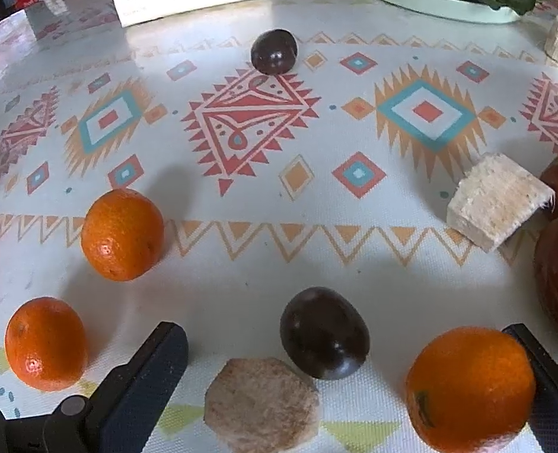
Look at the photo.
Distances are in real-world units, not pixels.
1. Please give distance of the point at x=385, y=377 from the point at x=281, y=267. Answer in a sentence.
The distance is about 5.1 cm.
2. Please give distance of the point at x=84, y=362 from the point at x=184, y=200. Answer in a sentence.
The distance is about 7.7 cm.
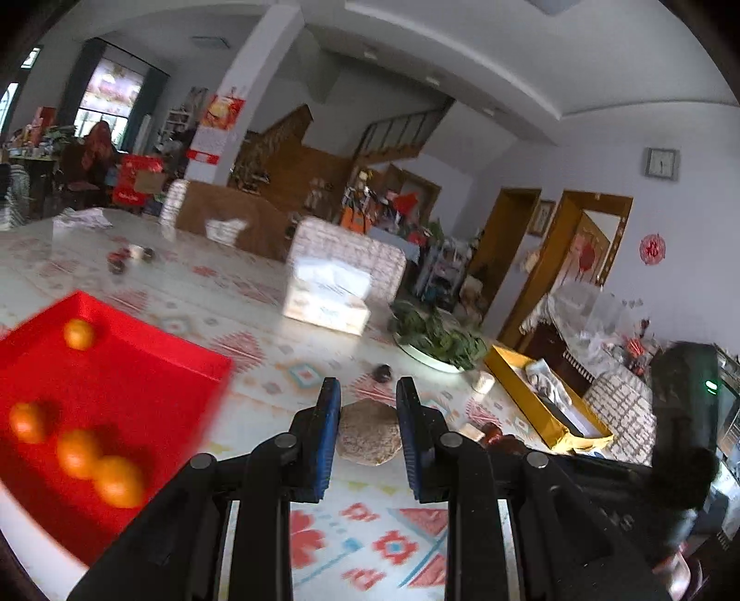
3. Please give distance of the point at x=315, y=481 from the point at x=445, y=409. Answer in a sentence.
The distance is about 34.6 cm.
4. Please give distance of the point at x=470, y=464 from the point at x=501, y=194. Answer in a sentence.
The distance is about 426.8 cm.
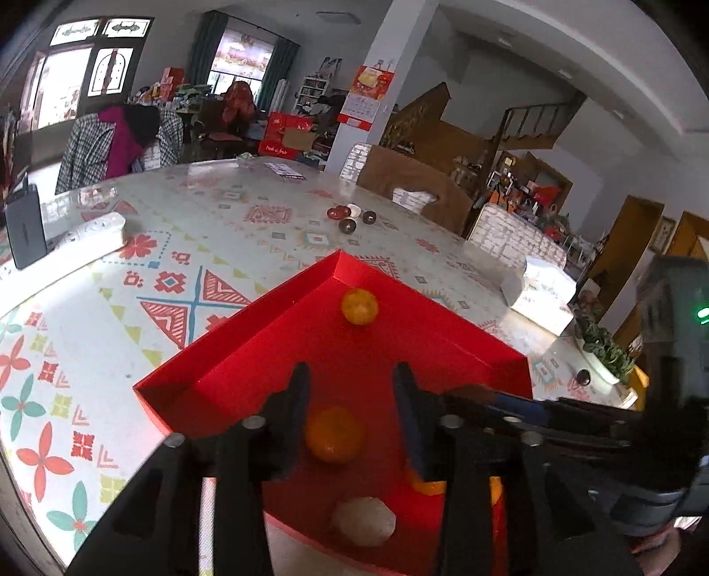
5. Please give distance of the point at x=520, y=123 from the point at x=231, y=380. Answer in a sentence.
The distance is about 508.9 cm.
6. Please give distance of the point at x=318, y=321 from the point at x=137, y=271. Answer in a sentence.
The distance is about 17.8 cm.
